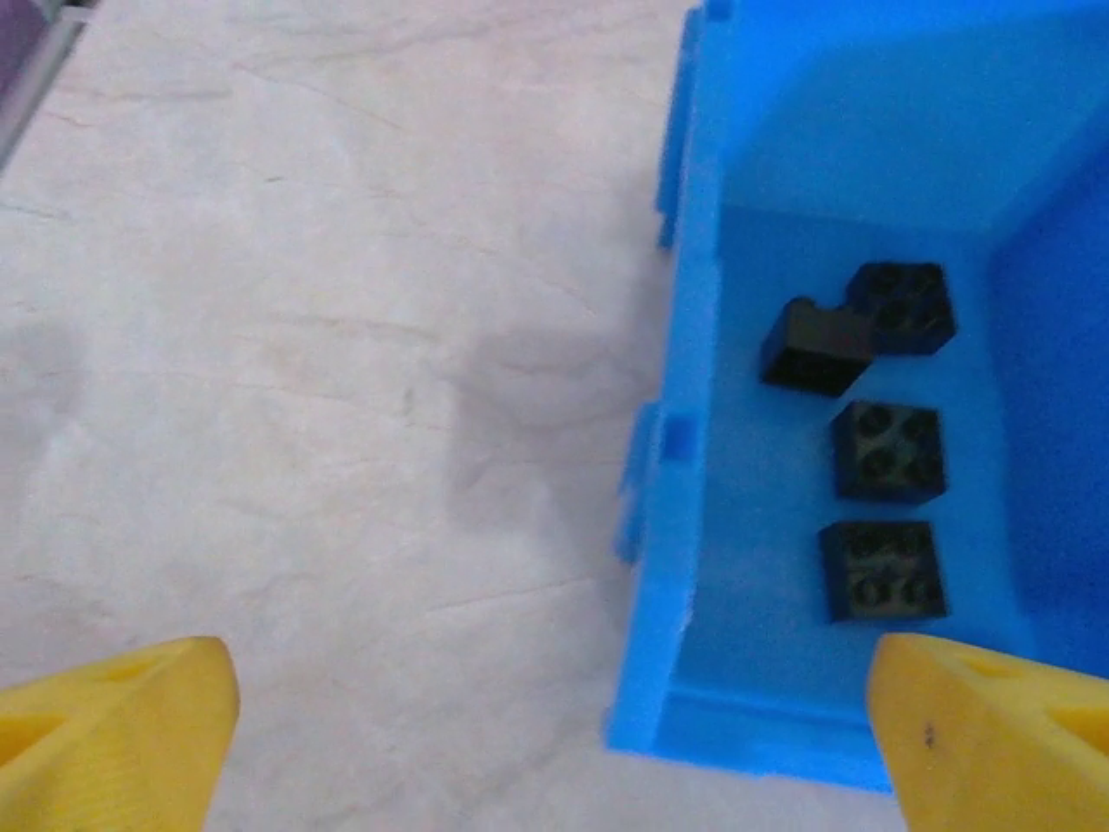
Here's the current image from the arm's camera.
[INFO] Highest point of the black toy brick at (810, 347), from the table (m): 0.03
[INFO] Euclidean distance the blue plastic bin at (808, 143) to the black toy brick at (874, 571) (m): 0.17
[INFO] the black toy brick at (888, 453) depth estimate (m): 0.24
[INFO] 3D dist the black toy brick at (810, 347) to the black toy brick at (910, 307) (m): 0.05
